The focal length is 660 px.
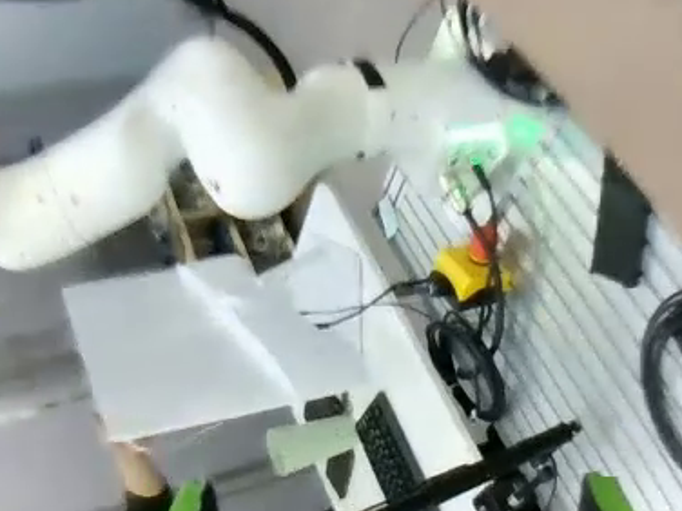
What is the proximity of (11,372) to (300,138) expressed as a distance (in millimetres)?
2590

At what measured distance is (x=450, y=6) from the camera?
2.807ft

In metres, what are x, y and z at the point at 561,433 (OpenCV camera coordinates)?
(0.238, 0.191, 0.665)

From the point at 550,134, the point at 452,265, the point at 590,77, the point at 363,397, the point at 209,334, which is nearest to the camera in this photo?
the point at 590,77

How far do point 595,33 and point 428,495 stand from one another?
441 mm

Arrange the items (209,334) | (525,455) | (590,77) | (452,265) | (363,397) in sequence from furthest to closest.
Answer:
(363,397)
(209,334)
(452,265)
(525,455)
(590,77)

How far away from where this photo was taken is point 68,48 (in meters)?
3.72

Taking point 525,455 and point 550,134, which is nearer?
point 525,455

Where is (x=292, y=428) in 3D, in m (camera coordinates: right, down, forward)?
(-0.092, 0.319, 1.189)

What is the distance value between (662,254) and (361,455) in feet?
2.46

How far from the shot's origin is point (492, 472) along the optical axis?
0.62 m

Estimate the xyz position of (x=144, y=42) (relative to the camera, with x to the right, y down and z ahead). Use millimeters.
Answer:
(-1262, -1371, 3953)

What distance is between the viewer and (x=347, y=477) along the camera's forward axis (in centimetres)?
126.5

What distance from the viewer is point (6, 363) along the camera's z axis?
272.6 centimetres

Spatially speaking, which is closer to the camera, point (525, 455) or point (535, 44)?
point (535, 44)

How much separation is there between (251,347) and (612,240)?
548 millimetres

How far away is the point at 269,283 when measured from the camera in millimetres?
1150

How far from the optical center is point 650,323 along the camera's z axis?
641 millimetres

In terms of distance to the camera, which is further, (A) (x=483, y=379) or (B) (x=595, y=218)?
(A) (x=483, y=379)

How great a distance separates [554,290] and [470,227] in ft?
0.47

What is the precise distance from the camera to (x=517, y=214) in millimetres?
819

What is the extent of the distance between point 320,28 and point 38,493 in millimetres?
2404

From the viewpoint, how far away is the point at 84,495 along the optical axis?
250.3 cm
